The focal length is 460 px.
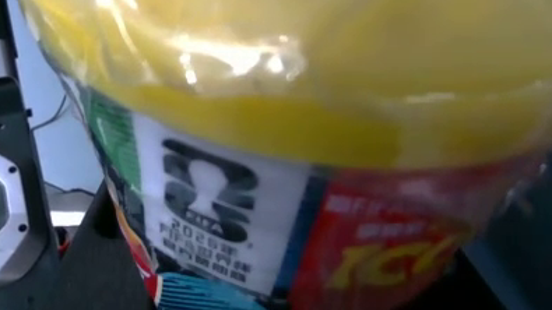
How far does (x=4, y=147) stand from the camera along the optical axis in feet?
1.388

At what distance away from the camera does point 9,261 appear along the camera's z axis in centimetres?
36.5

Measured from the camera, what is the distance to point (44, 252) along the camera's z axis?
15.22 inches

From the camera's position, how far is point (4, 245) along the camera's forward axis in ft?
1.215

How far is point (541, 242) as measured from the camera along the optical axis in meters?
0.303

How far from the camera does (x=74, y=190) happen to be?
1.048m

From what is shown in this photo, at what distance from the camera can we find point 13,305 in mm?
359

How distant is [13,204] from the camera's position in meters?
0.389
